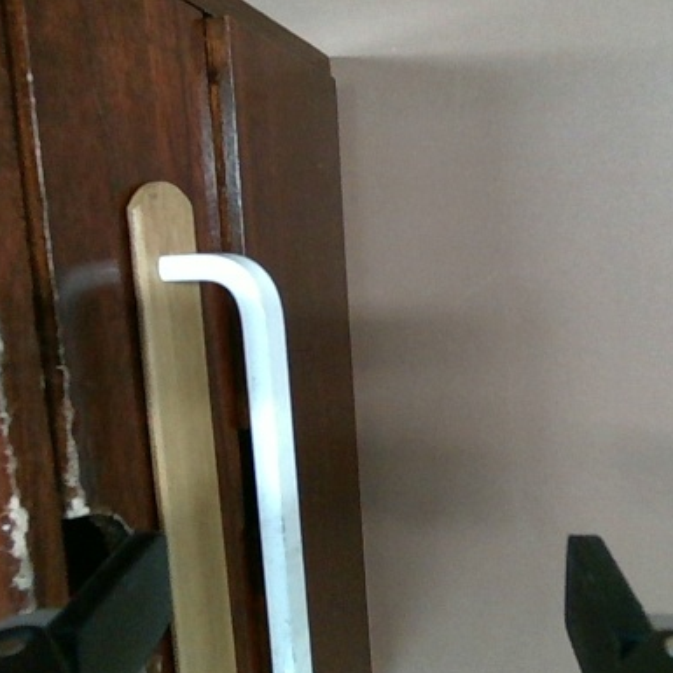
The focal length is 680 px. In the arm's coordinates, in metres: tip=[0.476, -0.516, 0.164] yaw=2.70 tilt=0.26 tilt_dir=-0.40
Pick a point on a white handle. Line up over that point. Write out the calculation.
White handle: pixel (235, 271)
Where the gripper would land: (479, 406)
Gap right in the image ≈ -0.042 m
Gap up in the image ≈ 0.072 m
Image right, in the arm's axes = (cos(yaw), sin(yaw)) = (cos(2.70), sin(2.70)) = (-0.904, 0.427)
Image up, in the arm's axes = (-sin(yaw), cos(yaw)) = (-0.427, -0.904)
Move = gap right * image right + gap up * image up = -0.042 * (-0.904, 0.427) + 0.072 * (-0.427, -0.904) = (0.007, -0.083) m
Goal = tip + move = (0.476, -0.516) + (0.007, -0.083) = (0.483, -0.599) m
Distance to move = sqrt(0.007^2 + (-0.083)^2) = 0.083 m
Lined up to begin with (within 0.02 m)? 0.083 >= 0.02, so no
